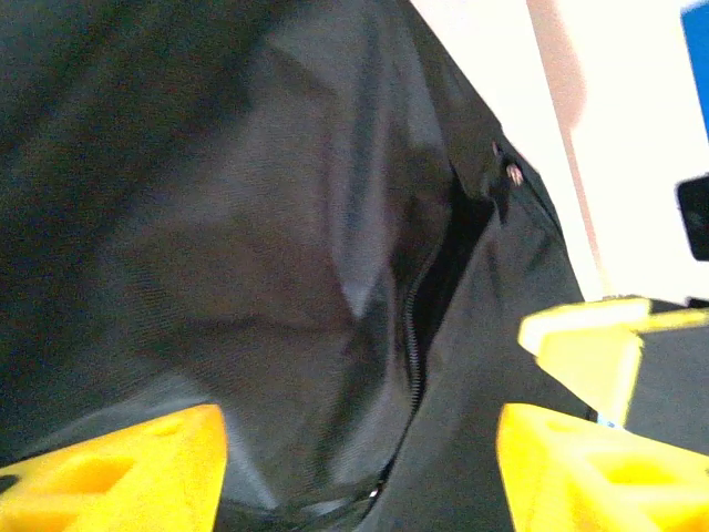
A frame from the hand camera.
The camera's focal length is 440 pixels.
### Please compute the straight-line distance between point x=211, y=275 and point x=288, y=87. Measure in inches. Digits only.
3.3

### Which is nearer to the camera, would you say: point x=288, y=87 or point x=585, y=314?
point x=288, y=87

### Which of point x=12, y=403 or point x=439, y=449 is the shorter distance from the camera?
point x=12, y=403

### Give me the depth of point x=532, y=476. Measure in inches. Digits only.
3.1

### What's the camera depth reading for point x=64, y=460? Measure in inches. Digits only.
2.7

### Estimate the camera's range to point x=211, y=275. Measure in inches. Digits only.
6.0

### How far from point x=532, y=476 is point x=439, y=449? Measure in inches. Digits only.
7.7

